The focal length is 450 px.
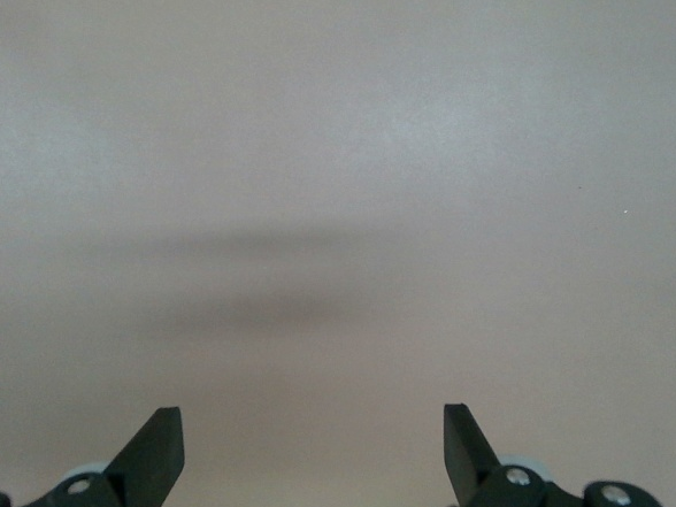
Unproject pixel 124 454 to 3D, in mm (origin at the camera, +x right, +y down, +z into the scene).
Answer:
(-56, 53, 118)

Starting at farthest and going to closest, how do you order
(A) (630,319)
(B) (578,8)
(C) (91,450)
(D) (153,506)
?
(C) (91,450) → (A) (630,319) → (B) (578,8) → (D) (153,506)

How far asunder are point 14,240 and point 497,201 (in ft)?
2.118

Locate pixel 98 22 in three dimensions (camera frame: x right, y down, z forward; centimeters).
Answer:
(-29.9, -28.9, 55.1)

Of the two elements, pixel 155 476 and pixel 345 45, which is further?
pixel 345 45

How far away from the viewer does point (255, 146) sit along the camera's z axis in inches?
22.28

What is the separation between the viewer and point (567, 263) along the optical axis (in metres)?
0.568

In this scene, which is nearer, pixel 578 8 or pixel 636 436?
pixel 578 8

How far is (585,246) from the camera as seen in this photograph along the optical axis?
563 mm

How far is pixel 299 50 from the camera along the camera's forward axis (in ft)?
1.781

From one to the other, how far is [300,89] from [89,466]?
0.620 m

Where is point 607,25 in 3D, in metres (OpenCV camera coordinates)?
(0.320, -0.270, 0.517)

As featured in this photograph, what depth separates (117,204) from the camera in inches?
23.18

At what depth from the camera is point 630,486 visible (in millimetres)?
99

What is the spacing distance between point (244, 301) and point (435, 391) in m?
0.287

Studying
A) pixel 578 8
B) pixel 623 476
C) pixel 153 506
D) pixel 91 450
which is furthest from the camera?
pixel 91 450

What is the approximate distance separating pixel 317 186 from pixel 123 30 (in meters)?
0.310

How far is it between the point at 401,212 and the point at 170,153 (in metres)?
0.307

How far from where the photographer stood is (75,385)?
636mm

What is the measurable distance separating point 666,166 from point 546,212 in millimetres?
154

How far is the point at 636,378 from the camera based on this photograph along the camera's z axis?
58.8 centimetres

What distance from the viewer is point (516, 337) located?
588 mm

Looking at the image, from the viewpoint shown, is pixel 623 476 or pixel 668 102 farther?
pixel 623 476
